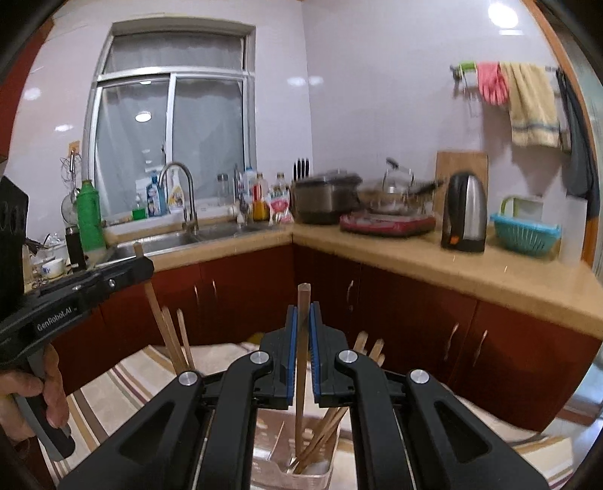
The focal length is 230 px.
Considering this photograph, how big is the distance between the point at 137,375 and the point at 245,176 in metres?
1.153

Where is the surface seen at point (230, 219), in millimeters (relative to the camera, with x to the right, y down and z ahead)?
(-426, -206, 1309)

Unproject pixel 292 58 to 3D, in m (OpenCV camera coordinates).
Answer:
(-0.077, -1.525, 1.315)

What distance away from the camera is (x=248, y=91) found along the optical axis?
1.306 meters

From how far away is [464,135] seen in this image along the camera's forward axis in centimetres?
72.9

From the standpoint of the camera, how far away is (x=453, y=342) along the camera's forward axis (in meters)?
0.439

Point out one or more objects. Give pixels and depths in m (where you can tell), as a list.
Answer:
- sink (176, 237)
- striped tablecloth (124, 384): 0.345 m

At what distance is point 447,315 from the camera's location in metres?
0.451

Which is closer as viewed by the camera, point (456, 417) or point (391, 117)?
point (456, 417)

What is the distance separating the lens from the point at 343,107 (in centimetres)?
125.2

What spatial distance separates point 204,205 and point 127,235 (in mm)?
512

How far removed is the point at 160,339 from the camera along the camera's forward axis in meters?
0.684

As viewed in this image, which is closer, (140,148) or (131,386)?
(131,386)

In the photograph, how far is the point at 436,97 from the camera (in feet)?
2.517

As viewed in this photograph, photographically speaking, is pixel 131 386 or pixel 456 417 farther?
pixel 131 386

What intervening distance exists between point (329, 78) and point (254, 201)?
3.397 feet

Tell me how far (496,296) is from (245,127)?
64.37 inches

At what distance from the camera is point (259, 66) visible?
120.4 cm
